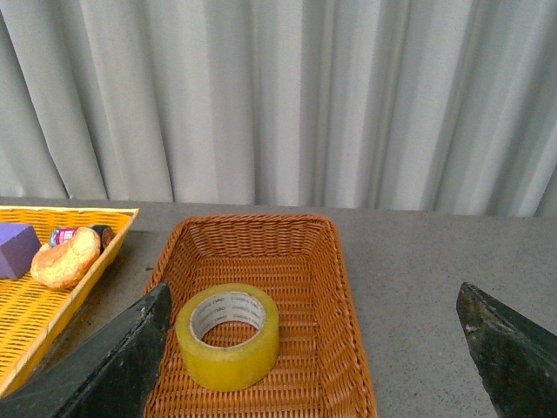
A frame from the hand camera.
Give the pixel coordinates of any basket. (339,322)
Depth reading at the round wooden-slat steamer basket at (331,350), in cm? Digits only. Not found
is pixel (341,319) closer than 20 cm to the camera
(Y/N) N
